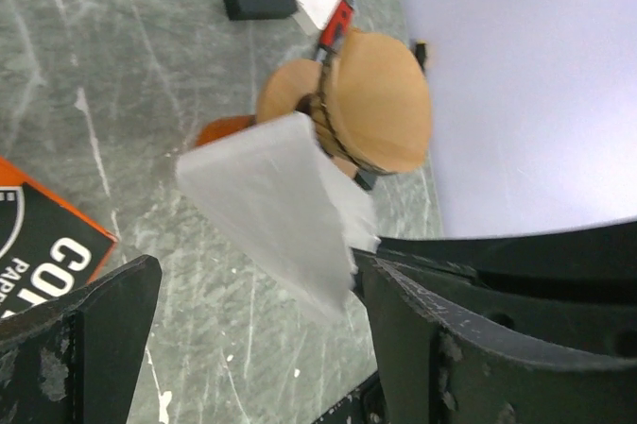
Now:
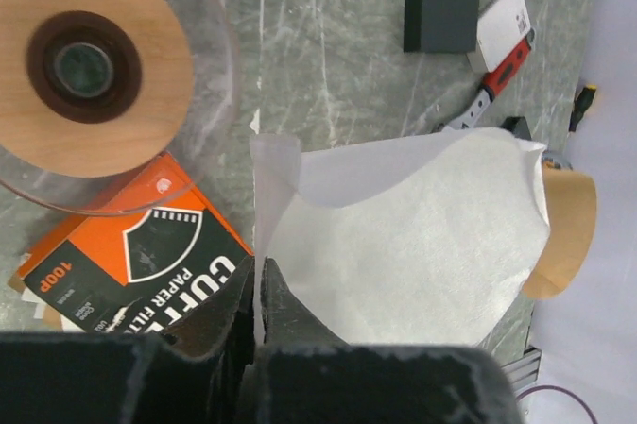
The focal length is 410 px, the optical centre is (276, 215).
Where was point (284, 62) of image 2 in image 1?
[98, 37]
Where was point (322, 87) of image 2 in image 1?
[151, 59]
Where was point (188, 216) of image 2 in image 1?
[2, 194]
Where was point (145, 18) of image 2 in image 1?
out of view
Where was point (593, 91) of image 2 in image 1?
[424, 45]
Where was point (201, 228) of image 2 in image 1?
[25, 207]
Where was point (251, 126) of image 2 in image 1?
[77, 105]
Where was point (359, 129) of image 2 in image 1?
[206, 99]
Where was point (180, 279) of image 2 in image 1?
[14, 274]
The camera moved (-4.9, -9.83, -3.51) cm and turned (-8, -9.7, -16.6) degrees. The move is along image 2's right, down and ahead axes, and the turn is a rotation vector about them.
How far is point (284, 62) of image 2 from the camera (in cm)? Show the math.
Match in image 1: (98, 37)
Lens distortion: small
Without the rotation = (98, 37) rotated by (8, 9.7, 16.6) degrees = (231, -61)
Shift in y = -61 - 62 = -123 px
Pixels from centre = -61 - 215 = -276 px
Depth = (focal length * move down - pixels from centre * move ahead) / shift = (410 * (-9.83) - (-276) * (-3.51)) / (-123) = (-4030.3 - 968.76) / (-123) = -4999.06 / (-123) = 40.6 cm
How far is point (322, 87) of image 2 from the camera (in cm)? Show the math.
Match in image 1: (151, 59)
Lens distortion: small
Without the rotation = (151, 59) rotated by (8, 9.7, 16.6) degrees = (276, -26)
Shift in y = -26 - 87 = -113 px
Pixels from centre = -26 - 215 = -241 px
Depth = (focal length * move down - pixels from centre * move ahead) / shift = (410 * (-9.83) - (-241) * (-3.51)) / (-113) = (-4030.3 - 845.91) / (-113) = -4876.21 / (-113) = 43.2 cm
